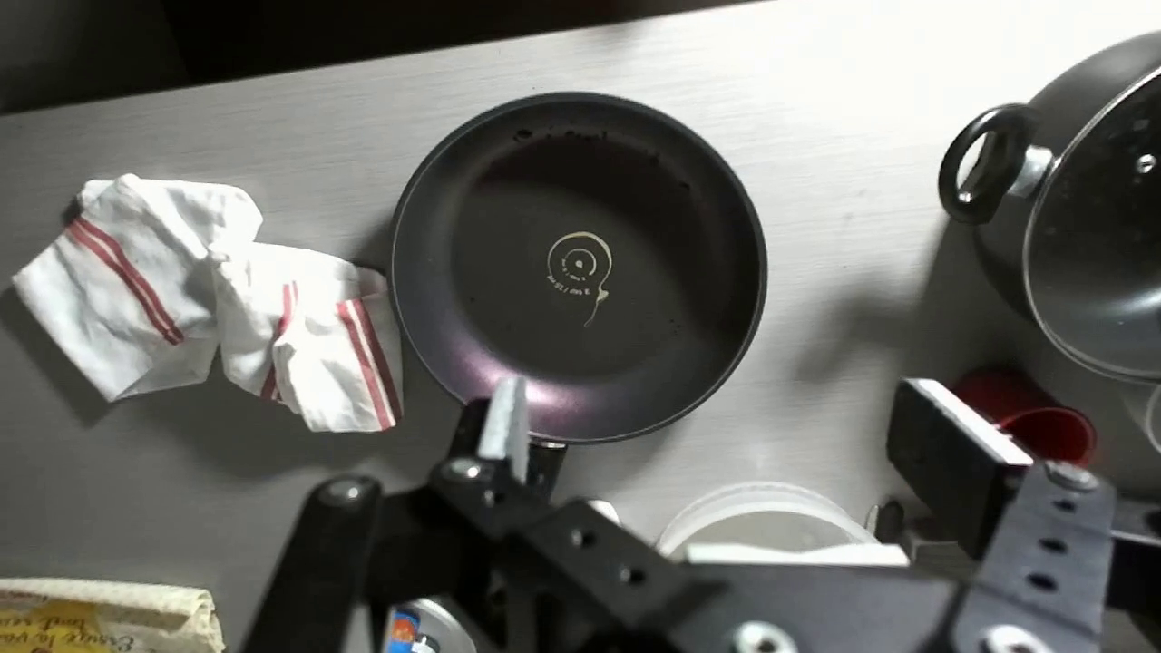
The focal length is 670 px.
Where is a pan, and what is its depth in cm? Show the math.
Location: (578, 246)
Endpoints: (463, 125), (691, 409)
Size in the image = sqrt((691 - 463)^2 + (409 - 125)^2) = 364 px
True size ≈ 30.0 cm
Distance from the camera = focal length * true size / size in the image = 670 * 30.0 / 364 = 55.2 cm
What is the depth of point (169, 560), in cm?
78.6
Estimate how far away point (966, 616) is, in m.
0.09
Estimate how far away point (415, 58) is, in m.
0.53
